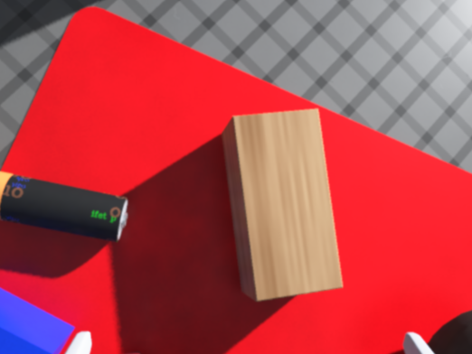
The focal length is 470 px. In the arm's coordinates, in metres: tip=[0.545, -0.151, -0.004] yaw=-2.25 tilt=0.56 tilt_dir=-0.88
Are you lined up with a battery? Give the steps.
Battery: pixel (33, 202)
Going straight down, the gripper lands at: (218, 302)
Offset right in the picture ≈ -0.072 m
Offset up in the picture ≈ 0.041 m
Picture right, in the arm's axes = (cos(yaw), sin(yaw)) = (cos(-2.25), sin(-2.25)) = (-0.628, -0.778)
Picture up, in the arm's axes = (-sin(yaw), cos(yaw)) = (0.778, -0.628)
Move = offset right × picture right + offset up × picture up = -0.072 × (-0.628, -0.778) + 0.041 × (0.778, -0.628) = (0.077, 0.030) m
New position = tip + move = (0.545, -0.151) + (0.077, 0.030) = (0.622, -0.121) m
Length of the move = √(0.077² + 0.030²) = 0.083 m
Lined up (within 0.02 m)? 0.083 ≥ 0.02, so no
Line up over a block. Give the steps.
Block: pixel (280, 204)
Going straight down, the gripper lands at: (218, 302)
Offset right in the picture ≈ 0.019 m
Offset up in the picture ≈ 0.041 m
Picture right, in the arm's axes = (cos(yaw), sin(yaw)) = (cos(-2.25), sin(-2.25)) = (-0.628, -0.778)
Picture up, in the arm's axes = (-sin(yaw), cos(yaw)) = (0.778, -0.628)
Move = offset right × picture right + offset up × picture up = 0.019 × (-0.628, -0.778) + 0.041 × (0.778, -0.628) = (0.020, -0.041) m
New position = tip + move = (0.545, -0.151) + (0.020, -0.041) = (0.565, -0.192) m
Length of the move = √(0.020² + (-0.041)²) = 0.046 m
Already lined up (within 0.02 m)? 0.046 ≥ 0.02, so no
